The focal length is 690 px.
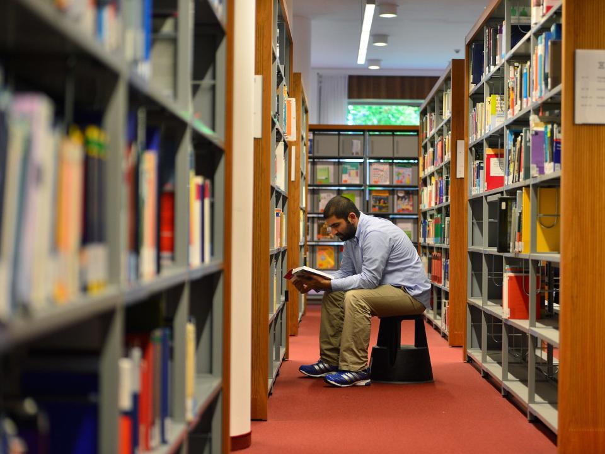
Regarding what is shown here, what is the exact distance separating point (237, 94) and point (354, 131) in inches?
279

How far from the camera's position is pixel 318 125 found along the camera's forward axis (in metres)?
9.80

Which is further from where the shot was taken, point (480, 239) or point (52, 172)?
point (480, 239)

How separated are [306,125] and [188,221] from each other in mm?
6456

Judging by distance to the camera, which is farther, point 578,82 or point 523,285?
point 523,285

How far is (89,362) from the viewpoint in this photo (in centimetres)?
118

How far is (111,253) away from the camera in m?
1.15

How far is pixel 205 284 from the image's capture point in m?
2.37

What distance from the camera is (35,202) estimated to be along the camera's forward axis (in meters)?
0.90

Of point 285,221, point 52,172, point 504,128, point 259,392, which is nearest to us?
point 52,172

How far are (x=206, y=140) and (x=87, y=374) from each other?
1.14 meters

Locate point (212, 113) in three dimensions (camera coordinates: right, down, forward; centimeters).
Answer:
(-31, -39, 238)

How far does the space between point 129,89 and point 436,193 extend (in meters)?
6.41

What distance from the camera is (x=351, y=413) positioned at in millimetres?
3715

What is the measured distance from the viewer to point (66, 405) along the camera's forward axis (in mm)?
1153

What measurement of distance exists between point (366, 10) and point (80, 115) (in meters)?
6.67

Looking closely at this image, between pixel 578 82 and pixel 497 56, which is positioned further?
pixel 497 56

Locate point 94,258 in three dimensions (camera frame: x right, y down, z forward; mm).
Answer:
(-330, 50, 1091)

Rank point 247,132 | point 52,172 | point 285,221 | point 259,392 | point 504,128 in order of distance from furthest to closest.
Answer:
point 285,221, point 504,128, point 259,392, point 247,132, point 52,172

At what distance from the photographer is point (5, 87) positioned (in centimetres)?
108

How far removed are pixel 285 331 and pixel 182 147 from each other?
3803 millimetres

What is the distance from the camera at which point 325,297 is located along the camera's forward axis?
15.3ft

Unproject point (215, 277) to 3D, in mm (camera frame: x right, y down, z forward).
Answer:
(-293, 172, 2330)
